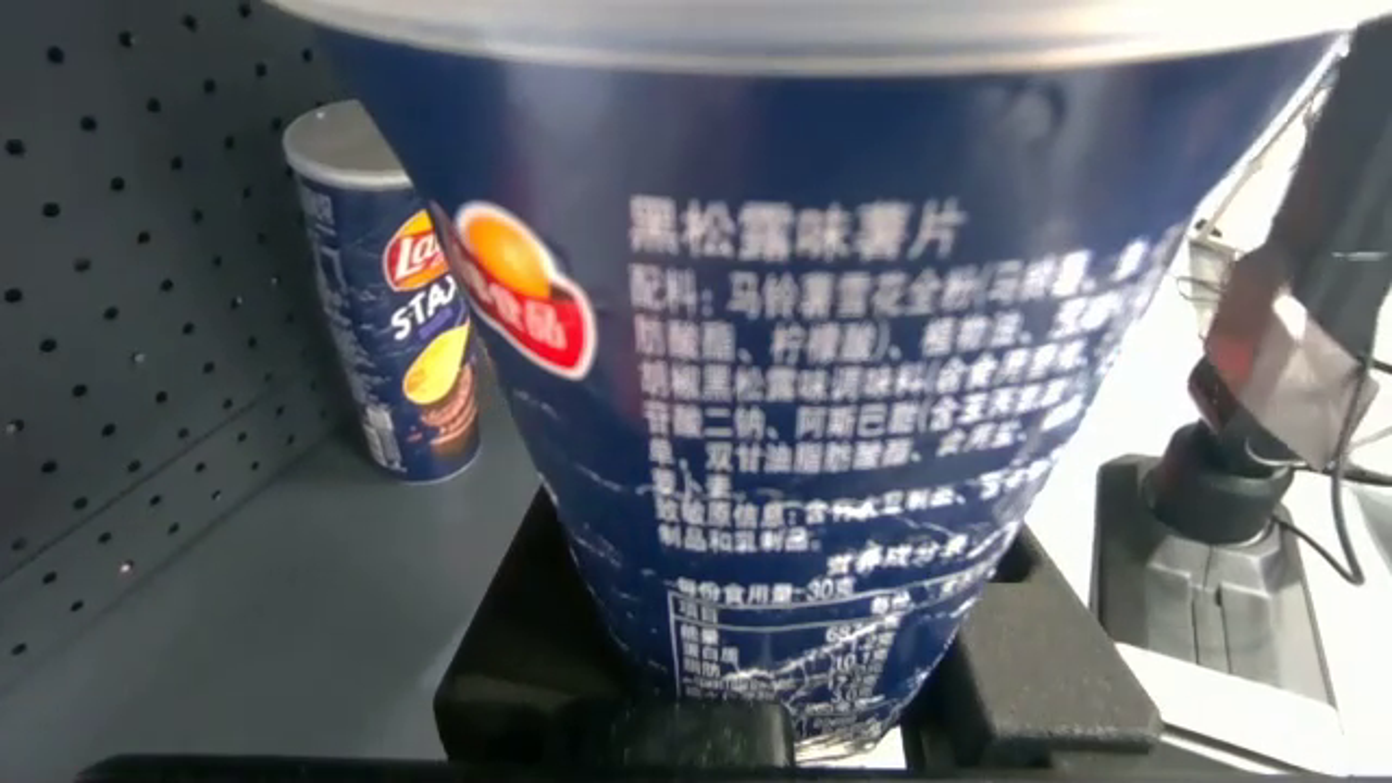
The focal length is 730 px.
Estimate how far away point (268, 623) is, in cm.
35.8
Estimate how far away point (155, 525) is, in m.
0.36
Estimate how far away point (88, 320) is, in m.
0.29
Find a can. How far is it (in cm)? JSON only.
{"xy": [394, 303], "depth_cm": 33.8}
